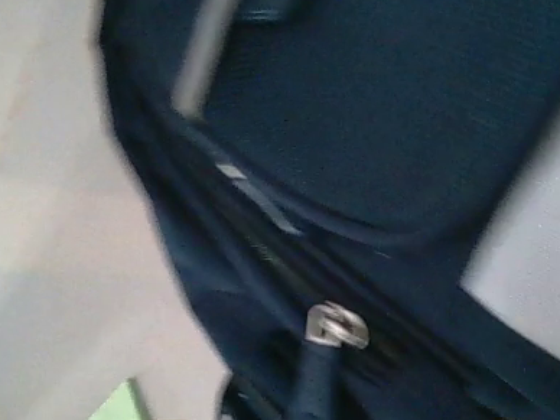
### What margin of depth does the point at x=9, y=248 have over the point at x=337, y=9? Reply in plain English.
The point at x=9, y=248 sits deeper in the scene than the point at x=337, y=9, by 21.9 centimetres.

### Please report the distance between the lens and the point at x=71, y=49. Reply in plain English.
From the viewpoint of this photo, the point at x=71, y=49 is 35.1 centimetres away.

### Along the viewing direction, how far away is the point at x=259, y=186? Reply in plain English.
In this image, the depth of the point at x=259, y=186 is roughly 16.6 centimetres.

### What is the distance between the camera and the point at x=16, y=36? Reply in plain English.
From the viewpoint of this photo, the point at x=16, y=36 is 40.1 centimetres away.

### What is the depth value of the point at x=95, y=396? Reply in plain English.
The distance between the camera and the point at x=95, y=396 comes out to 28.9 centimetres.

